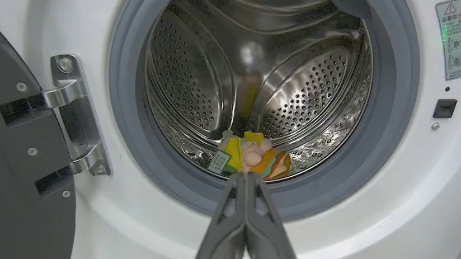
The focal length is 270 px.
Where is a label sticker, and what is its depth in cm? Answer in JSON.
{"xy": [450, 9], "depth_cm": 25.6}
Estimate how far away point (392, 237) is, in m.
0.383
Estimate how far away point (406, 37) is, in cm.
26.5
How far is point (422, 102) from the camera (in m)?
0.305
